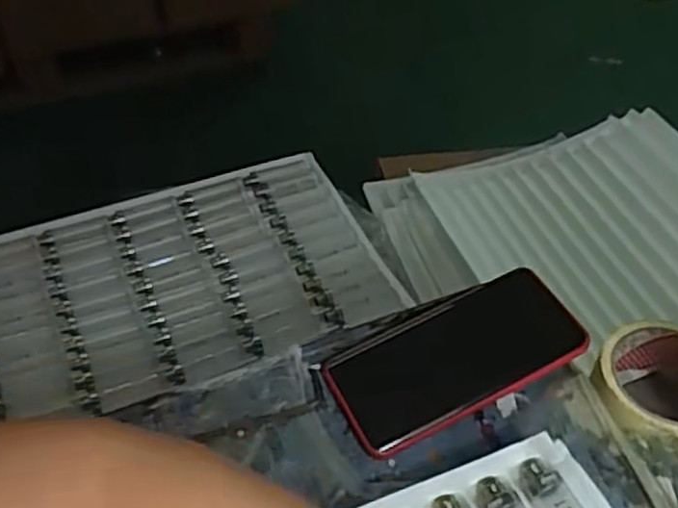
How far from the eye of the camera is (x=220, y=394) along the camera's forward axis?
1.553 feet

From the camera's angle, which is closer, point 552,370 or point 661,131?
point 552,370

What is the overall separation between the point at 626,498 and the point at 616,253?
669 millimetres

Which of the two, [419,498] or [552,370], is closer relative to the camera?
[419,498]

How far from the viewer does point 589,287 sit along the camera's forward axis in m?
1.05

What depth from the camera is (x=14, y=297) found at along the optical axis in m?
0.81

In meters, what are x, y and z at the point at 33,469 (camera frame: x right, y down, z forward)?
(-0.109, 0.077, 0.261)

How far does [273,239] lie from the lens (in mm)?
901

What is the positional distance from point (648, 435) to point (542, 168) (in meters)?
0.61

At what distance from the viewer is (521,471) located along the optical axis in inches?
15.79

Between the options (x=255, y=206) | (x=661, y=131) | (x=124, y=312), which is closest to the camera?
(x=124, y=312)

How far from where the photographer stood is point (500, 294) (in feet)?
1.65

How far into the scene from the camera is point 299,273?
86.7 centimetres

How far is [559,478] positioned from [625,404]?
114 millimetres

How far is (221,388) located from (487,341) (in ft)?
0.58

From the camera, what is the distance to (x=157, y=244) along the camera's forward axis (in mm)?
893

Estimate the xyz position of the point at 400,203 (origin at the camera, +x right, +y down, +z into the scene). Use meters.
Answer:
(0.086, -0.071, 1.022)

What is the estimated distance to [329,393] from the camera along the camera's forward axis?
475 millimetres

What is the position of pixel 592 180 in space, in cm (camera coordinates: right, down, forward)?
(36.0, -10.4, 102.5)

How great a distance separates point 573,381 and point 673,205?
0.68 m

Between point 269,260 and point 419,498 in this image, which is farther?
point 269,260

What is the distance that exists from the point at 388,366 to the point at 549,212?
2.078 feet

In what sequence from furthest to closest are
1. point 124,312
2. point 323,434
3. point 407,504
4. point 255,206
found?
point 255,206 → point 124,312 → point 323,434 → point 407,504
